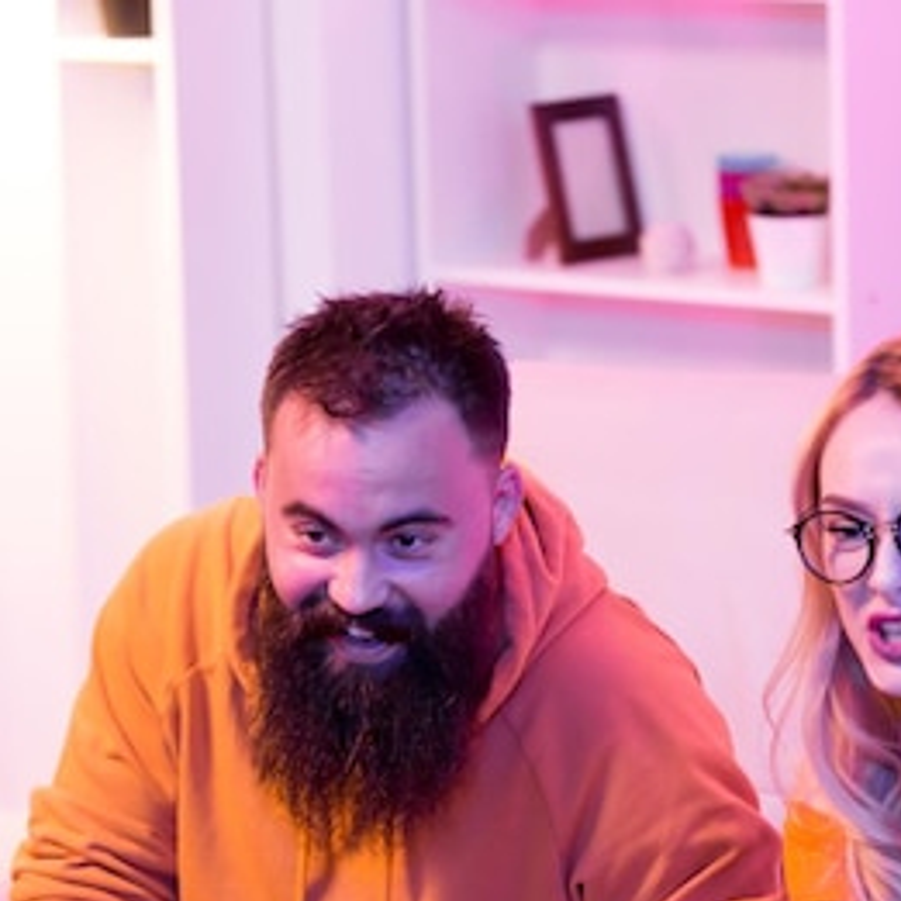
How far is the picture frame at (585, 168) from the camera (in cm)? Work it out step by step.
Edge pixels: (577, 96), (602, 260)
True size ≈ 20.4 cm
Size in the image = √((602 - 577)² + (260 - 96)²) = 166 px
Focal length ≈ 3260 px
Distance = focal length · true size / size in the image = 3260 · 20.4 / 166 = 400.6 cm
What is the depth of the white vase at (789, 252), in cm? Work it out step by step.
Edge pixels: (753, 249), (829, 249)
True size ≈ 8.7 cm
Size in the image = 829 - 753 = 76 px
Distance = focal length · true size / size in the image = 3260 · 8.7 / 76 = 373.2 cm
